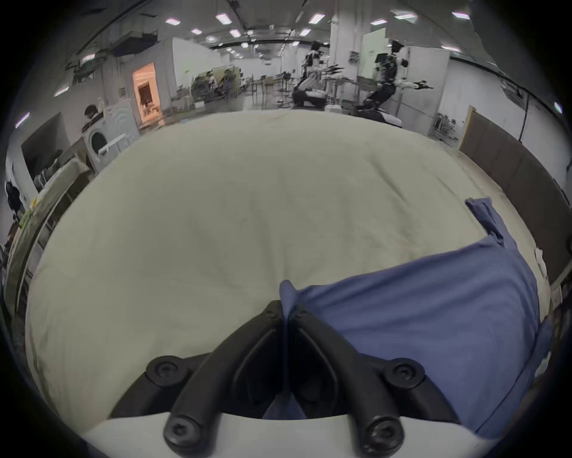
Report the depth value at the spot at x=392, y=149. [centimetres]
35.9 cm
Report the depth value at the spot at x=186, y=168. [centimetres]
25.7 cm
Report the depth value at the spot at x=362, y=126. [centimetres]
48.5 cm
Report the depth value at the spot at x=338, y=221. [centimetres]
17.6 cm
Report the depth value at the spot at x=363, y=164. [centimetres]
27.4 cm
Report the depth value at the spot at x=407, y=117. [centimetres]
203.1 cm
